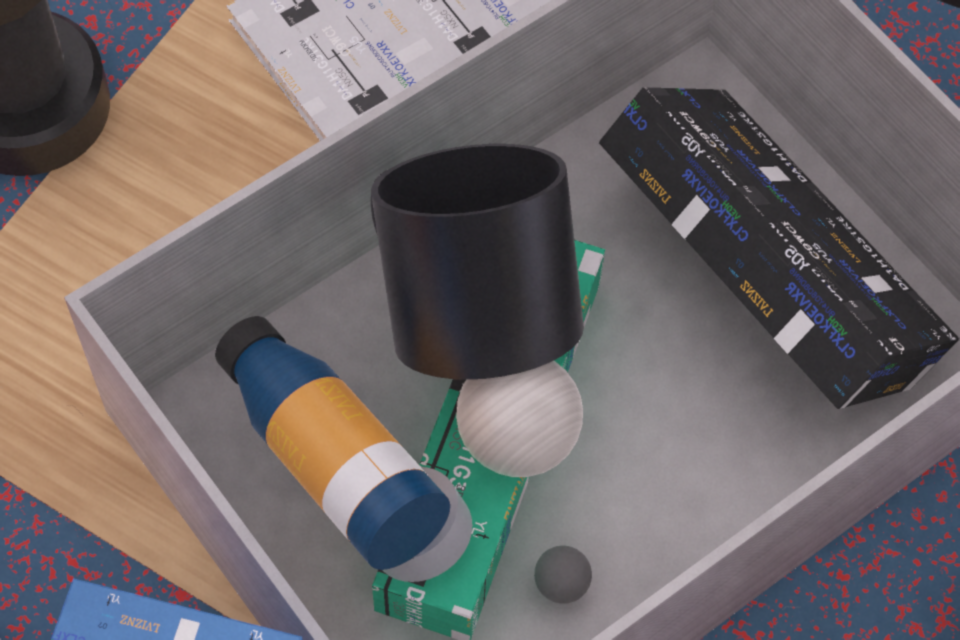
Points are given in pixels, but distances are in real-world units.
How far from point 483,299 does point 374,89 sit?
0.224m

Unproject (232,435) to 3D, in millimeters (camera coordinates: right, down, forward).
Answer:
(-119, 56, 957)

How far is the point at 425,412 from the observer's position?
96.4cm

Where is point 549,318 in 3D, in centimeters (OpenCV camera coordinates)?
(3.0, -0.1, 86.4)

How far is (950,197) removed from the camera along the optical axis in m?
0.949

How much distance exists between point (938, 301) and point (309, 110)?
335mm

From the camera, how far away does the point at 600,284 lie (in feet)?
3.272

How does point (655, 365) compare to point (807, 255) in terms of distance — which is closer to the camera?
point (807, 255)

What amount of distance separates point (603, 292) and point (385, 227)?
0.174m

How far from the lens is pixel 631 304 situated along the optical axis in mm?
993

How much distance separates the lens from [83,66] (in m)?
1.012

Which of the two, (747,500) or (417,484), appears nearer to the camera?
(417,484)

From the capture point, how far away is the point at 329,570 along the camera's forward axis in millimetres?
927

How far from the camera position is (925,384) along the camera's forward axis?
3.201 feet

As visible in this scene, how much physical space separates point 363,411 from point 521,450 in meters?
0.071

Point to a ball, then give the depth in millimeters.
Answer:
(521, 420), 864 millimeters

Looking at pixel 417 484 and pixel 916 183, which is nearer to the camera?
pixel 417 484

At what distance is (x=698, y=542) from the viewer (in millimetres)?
937
